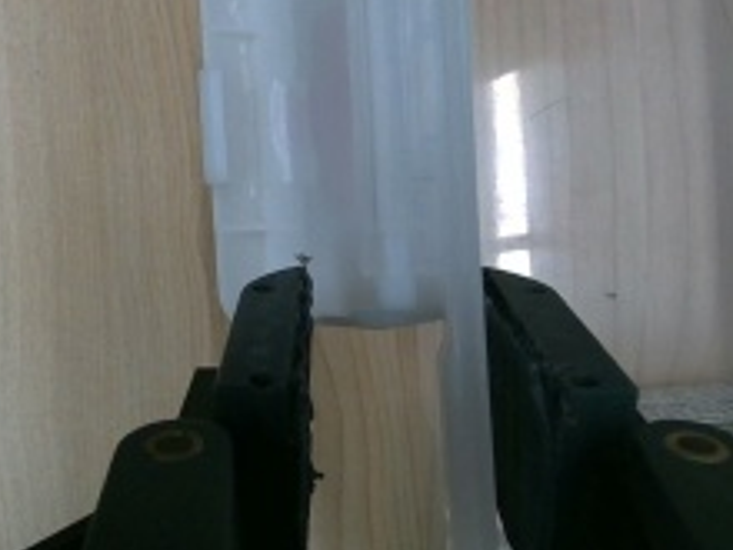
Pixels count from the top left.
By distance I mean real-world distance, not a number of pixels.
Point [51, 405] lies at a distance from point [521, 145] of about 13.3 cm.
Point [661, 128] appears at a camera distance of 18.1 cm.
Seen from the camera, point [84, 491] lies at a depth of 17.9 cm.
The image puts point [51, 405] at a depth of 17.8 cm.
From the lens, point [11, 451] is about 17.7 cm away.
The straight-line distance between point [698, 8] and point [654, 58] is 1.6 cm.
Between point [84, 491] and point [661, 128], the distance is 16.9 cm.
Point [654, 58] is at a depth of 18.0 cm.
